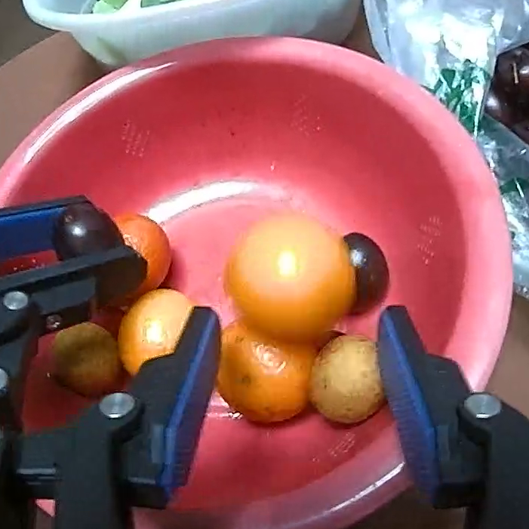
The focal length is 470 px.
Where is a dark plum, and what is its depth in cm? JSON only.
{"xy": [368, 262], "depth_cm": 15.3}
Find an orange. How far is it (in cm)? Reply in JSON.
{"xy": [288, 278], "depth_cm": 12.0}
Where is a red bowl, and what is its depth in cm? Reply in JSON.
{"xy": [204, 139], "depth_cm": 19.8}
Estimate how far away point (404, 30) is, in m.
0.171
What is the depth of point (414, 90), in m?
0.157
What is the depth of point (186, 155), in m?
0.199
